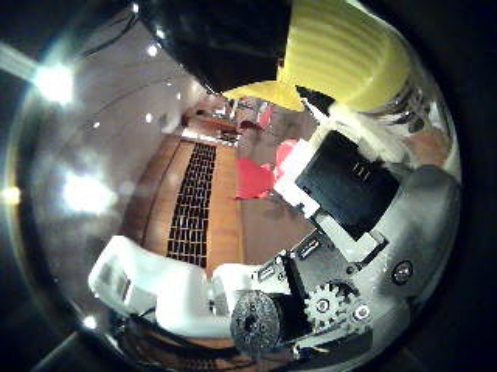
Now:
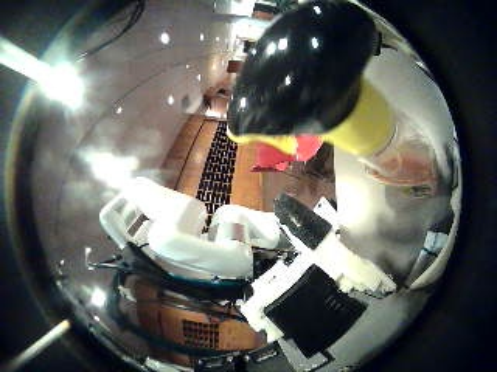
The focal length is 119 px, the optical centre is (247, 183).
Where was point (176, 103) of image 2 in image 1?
[154, 121]
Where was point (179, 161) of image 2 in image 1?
[153, 184]
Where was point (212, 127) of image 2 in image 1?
[188, 150]
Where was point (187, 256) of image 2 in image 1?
[209, 332]
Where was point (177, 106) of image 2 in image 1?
[155, 124]
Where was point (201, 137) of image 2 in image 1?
[176, 159]
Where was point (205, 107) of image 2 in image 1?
[182, 128]
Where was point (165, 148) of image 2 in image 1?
[140, 169]
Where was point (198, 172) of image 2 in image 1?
[173, 197]
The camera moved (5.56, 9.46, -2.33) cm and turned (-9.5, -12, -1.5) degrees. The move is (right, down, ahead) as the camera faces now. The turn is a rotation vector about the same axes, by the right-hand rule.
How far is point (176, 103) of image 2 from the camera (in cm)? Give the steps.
Match in image 1: (154, 121)
Lens distortion: too large to triangulate
Estimated depth ≈ 215.1 cm
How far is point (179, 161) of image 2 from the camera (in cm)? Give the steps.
Match in image 1: (153, 184)
Lens distortion: too large to triangulate
Estimated depth ≈ 250.6 cm
